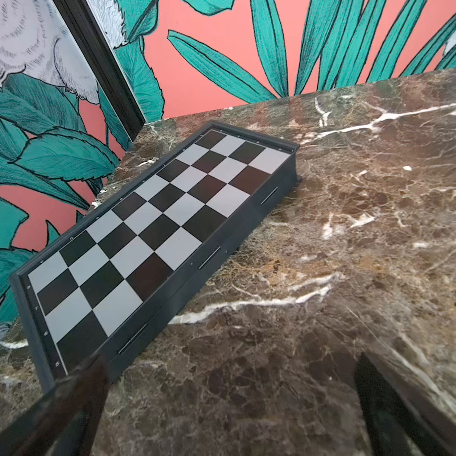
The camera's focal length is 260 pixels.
Please tell me how long the chessboard is.
=> About 24.4 cm.
Estimate depth: the chessboard.
=> About 20.0 cm.
